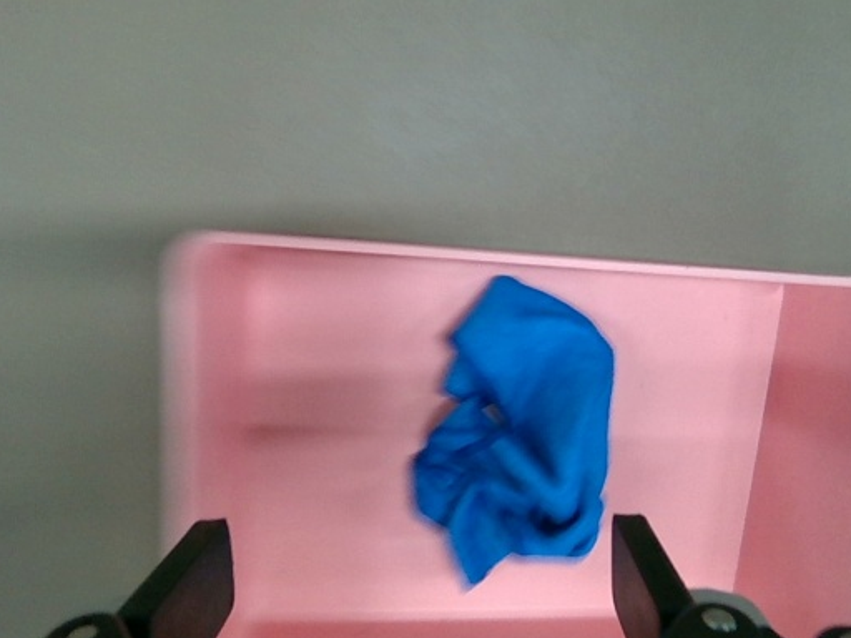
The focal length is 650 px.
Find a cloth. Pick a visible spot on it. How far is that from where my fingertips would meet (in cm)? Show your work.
Where the fingertips would meet: pixel (422, 527), depth ≈ 16.4 cm
Cloth: pixel (519, 424), depth ≈ 33.7 cm
Ahead = object depth - fingertip depth = 33.7 - 16.4 = 17.3 cm
Right of the fingertips ≈ 4.0 cm
Down from the fingertips ≈ 0.9 cm
Straight-line distance = √(ahead² + right² + down²) = √(17.3² + 4.0² + 0.9²) = 17.8 cm
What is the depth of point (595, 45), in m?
0.334
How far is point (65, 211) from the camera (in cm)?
31.5
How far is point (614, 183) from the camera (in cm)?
34.8
